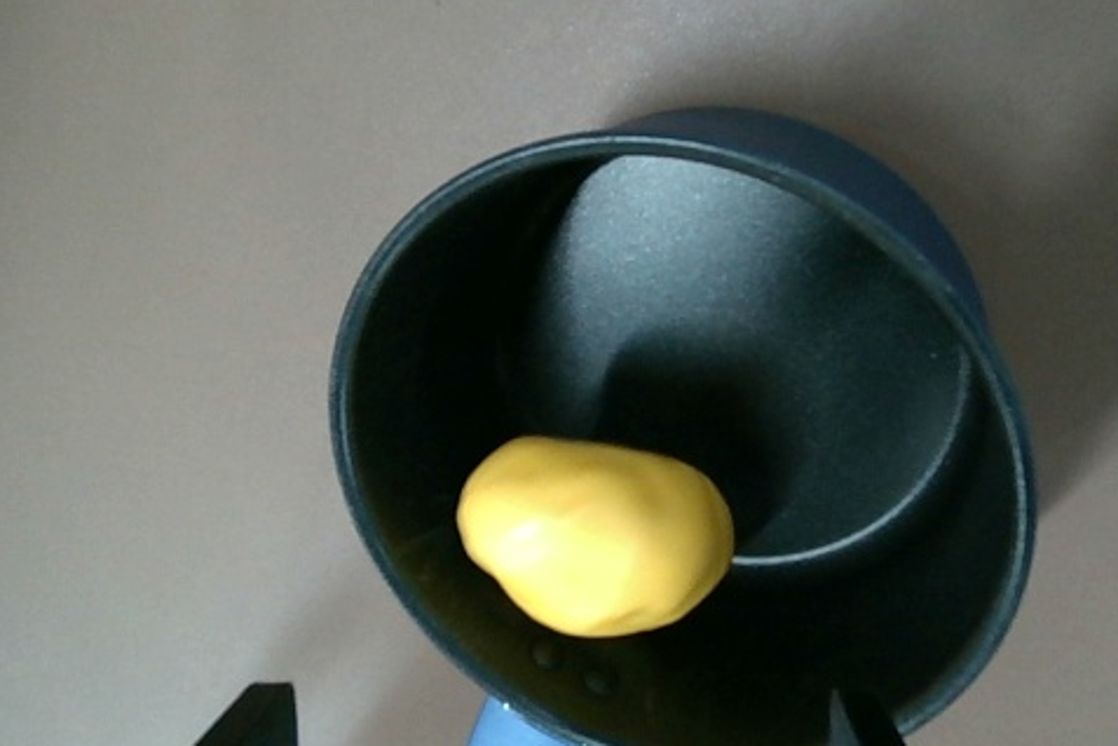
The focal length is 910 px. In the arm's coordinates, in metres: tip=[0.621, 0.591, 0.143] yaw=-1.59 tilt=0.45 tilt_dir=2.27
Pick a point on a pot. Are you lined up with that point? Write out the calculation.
Pot: at (779, 338)
Spot straight below the gripper: (740, 405)
Gap right in the image ≈ 0.011 m
Gap up in the image ≈ 0.022 m
Image right, in the arm's axes = (cos(yaw), sin(yaw)) = (cos(-1.59), sin(-1.59)) = (-0.019, -1.000)
Image up, in the arm's axes = (-sin(yaw), cos(yaw)) = (1.000, -0.019)
Move = gap right * image right + gap up * image up = 0.011 * (-0.019, -1.000) + 0.022 * (1.000, -0.019) = (0.022, -0.011) m
New position = tip + move = (0.621, 0.591) + (0.022, -0.011) = (0.643, 0.580) m
Length of the move = sqrt(0.022^2 + (-0.011)^2) = 0.025 m
Lined up (within 0.02 m)? 0.025 >= 0.02, so no
